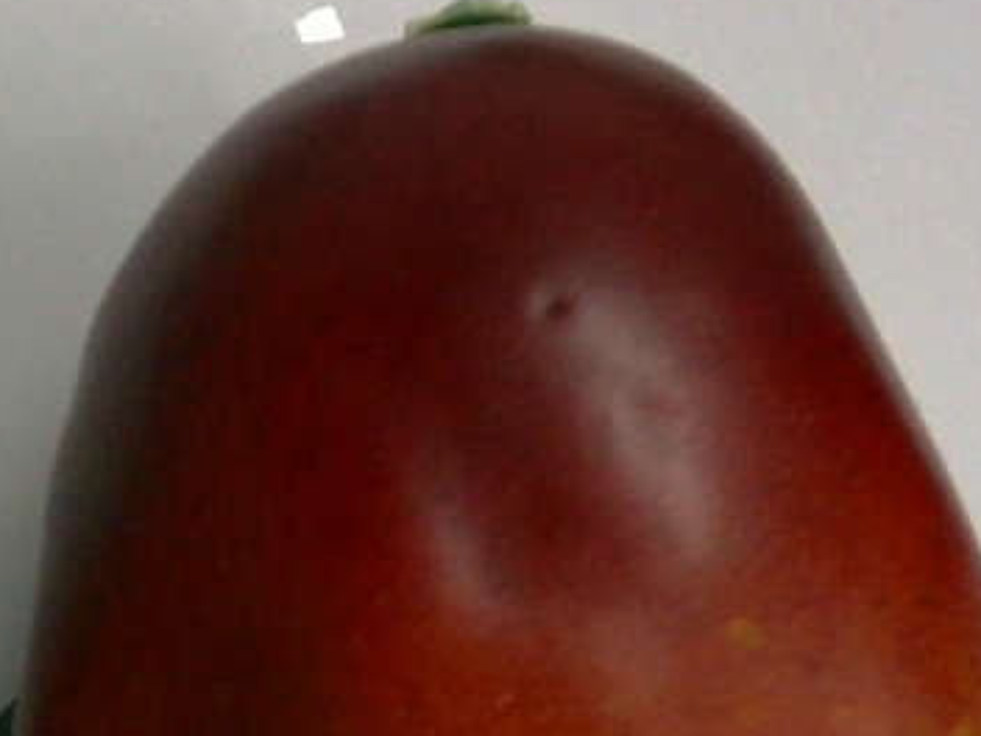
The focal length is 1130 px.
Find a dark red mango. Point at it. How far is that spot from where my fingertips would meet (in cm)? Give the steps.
Where the fingertips would meet: at (472, 617), depth: about 10.0 cm
Dark red mango: at (522, 642), depth: about 5.9 cm
Ahead = object depth - fingertip depth = 5.9 - 10.0 = -4.1 cm
Right of the fingertips: about -0.1 cm
Down from the fingertips: about -0.8 cm
Straight-line distance = sqrt(ahead^2 + right^2 + down^2) = sqrt((-4.1)^2 + (-0.1)^2 + (-0.8)^2) = 4.2 cm
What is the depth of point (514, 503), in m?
0.061
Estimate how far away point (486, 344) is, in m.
0.063
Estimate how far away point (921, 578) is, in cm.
6.5
